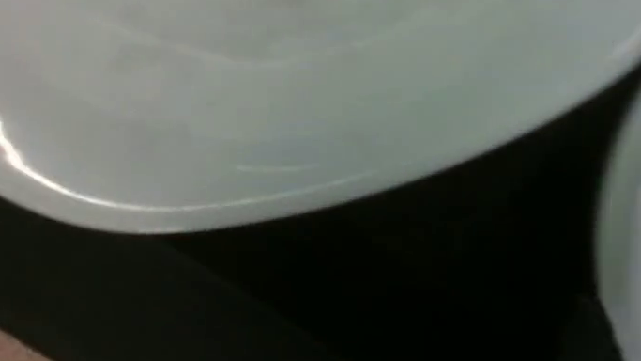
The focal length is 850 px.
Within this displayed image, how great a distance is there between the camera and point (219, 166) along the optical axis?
13.4 cm

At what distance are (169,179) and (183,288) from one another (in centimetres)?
1.7

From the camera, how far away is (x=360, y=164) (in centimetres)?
13.3

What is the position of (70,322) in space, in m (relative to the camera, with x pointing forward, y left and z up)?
(0.136, 0.038, -0.022)

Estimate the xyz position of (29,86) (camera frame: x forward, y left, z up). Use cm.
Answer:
(13.0, 4.3, 1.4)

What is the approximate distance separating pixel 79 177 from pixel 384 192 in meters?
0.055

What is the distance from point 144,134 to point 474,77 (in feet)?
0.172

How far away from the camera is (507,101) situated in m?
0.130

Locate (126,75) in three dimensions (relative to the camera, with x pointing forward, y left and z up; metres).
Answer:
(0.137, 0.031, 0.017)

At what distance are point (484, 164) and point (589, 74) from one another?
34mm

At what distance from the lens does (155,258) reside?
13.3 centimetres

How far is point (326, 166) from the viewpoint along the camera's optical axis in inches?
5.26

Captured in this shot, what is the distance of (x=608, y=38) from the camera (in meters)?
0.127

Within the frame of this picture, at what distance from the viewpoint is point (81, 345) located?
13.7 centimetres

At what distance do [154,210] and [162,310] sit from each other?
1.7 centimetres

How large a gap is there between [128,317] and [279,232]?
31 millimetres

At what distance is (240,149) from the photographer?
0.136 metres

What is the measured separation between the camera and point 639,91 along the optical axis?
0.150 metres
